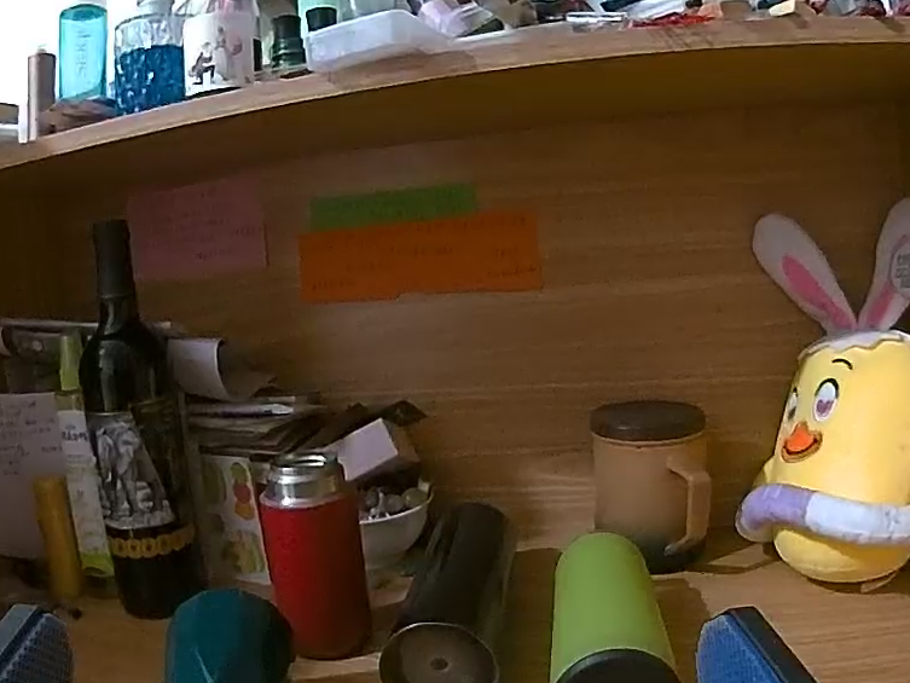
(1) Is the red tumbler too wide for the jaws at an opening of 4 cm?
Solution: yes
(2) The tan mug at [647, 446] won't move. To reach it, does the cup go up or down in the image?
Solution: up
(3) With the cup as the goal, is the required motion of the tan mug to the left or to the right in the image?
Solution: left
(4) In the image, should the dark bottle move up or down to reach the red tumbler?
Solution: down
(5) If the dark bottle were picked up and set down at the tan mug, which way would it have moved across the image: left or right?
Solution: right
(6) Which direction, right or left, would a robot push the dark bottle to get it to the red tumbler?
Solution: right
